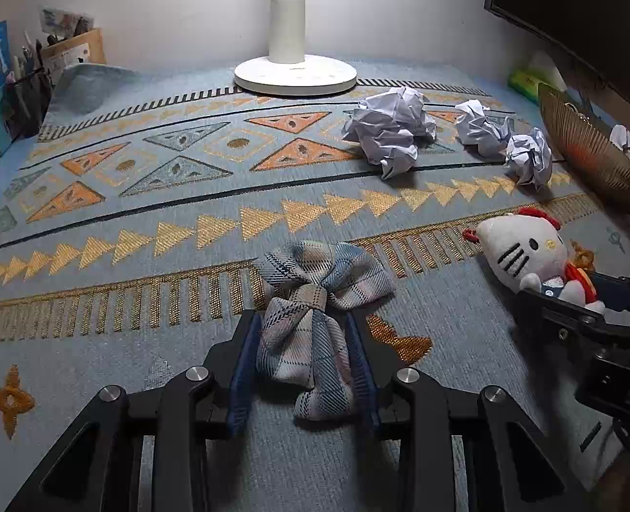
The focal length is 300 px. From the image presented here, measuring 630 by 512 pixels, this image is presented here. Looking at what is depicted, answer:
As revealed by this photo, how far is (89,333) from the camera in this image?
11.1cm

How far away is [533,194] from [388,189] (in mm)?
149

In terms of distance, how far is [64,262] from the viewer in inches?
5.30

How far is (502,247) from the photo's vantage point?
5.21 inches

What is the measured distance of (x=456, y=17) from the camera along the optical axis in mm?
364

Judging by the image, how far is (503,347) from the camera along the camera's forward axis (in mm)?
123

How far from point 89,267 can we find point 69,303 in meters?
0.03

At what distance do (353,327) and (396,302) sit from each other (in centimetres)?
4.2

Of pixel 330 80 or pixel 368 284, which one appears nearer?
pixel 368 284

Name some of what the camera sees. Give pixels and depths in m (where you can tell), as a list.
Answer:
- plush (522, 253): 0.124 m
- patterned rug (111, 219): 0.160 m
- woven basket (594, 156)
- plaid fabric bow (304, 345): 0.108 m

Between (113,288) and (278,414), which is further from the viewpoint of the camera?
(113,288)

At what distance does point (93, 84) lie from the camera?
25.3cm

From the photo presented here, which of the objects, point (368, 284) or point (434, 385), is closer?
point (434, 385)

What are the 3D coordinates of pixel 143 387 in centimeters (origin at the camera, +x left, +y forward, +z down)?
(7.1, 10.1, 5.7)

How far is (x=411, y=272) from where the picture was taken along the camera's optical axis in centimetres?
15.0

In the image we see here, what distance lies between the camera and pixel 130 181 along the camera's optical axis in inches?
7.26

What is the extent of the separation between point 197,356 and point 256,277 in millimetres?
48

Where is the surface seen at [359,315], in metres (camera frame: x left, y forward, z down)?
(-0.017, 0.109, 0.022)
